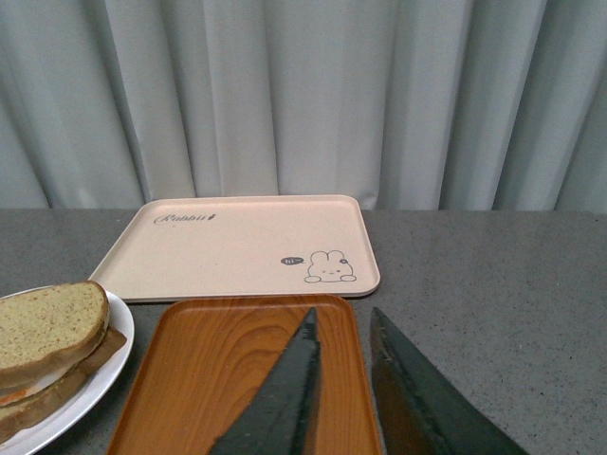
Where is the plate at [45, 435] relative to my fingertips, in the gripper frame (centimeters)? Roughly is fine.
Left: 20 centimeters / down: 20 centimeters / forward: 9 centimeters
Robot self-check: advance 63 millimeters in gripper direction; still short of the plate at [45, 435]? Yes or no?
Yes
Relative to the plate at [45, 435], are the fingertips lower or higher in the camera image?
Higher
